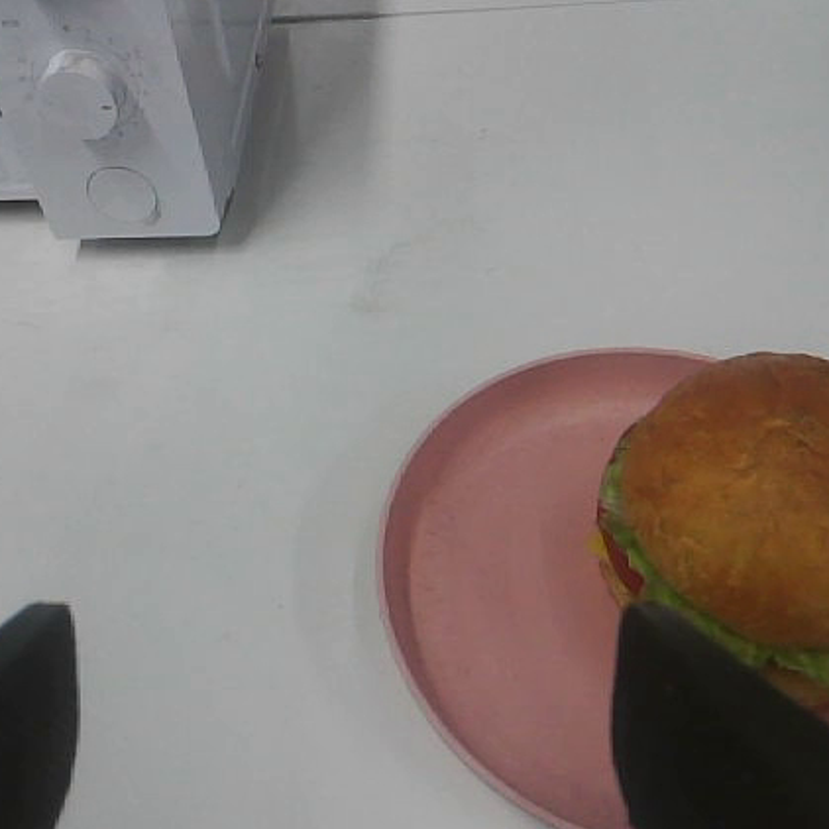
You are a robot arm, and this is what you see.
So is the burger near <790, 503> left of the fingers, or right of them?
The burger near <790, 503>? right.
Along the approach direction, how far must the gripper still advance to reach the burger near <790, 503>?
0.160 metres or so.
